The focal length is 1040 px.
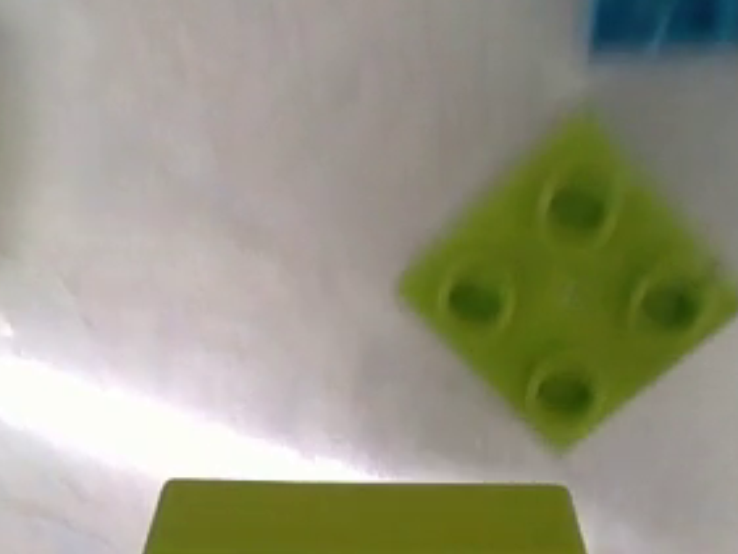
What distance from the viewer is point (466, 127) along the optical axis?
5.68 inches

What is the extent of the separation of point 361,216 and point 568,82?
0.03 metres

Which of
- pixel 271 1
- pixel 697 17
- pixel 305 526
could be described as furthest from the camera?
pixel 271 1

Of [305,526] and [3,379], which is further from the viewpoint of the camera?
[3,379]

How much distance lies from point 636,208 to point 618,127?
0.02 meters

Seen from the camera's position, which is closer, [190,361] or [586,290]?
[586,290]

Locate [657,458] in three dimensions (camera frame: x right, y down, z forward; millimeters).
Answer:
(43, 27, 151)

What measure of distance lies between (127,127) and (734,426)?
0.10 m

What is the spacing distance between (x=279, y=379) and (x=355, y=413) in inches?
0.50

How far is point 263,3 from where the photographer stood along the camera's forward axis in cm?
14.4

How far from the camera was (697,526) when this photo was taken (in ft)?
0.50

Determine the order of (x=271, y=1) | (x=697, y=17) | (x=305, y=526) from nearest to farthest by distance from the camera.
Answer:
(x=305, y=526)
(x=697, y=17)
(x=271, y=1)

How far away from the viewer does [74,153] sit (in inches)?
5.97

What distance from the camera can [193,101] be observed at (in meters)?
0.15

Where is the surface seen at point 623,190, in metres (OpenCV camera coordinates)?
(0.030, -0.010, 0.124)

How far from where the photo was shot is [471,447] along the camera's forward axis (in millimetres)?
154

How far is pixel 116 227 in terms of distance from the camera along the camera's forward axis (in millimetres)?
153

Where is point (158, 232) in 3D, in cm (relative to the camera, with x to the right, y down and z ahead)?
(-3.1, -0.6, 15.3)

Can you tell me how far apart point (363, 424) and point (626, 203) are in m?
0.05

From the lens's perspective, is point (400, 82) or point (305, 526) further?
point (400, 82)

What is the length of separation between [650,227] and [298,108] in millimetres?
51

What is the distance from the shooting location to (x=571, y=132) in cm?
12.4

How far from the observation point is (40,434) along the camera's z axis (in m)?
0.16
